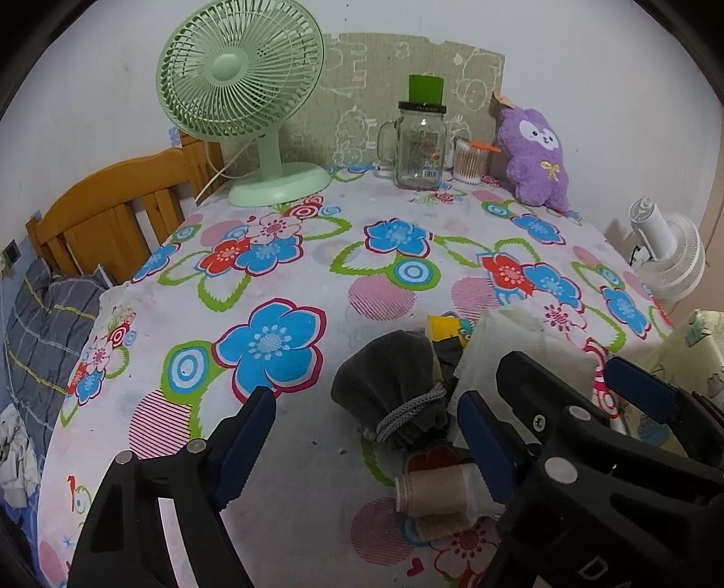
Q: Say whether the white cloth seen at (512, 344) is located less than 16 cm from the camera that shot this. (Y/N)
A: Y.
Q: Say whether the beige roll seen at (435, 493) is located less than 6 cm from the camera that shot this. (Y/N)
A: N.
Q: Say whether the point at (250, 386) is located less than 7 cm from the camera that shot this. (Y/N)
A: N.
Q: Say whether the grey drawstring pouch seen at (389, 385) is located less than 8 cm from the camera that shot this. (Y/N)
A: N.
